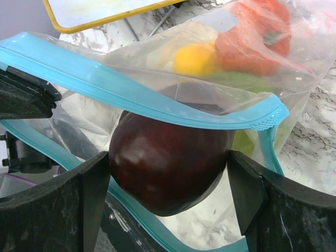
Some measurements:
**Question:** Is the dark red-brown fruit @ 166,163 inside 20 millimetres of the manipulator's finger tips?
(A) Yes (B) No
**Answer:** (B) No

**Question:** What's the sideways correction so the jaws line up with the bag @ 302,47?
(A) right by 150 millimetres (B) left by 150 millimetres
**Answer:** (A) right by 150 millimetres

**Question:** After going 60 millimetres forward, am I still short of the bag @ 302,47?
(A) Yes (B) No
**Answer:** (A) Yes

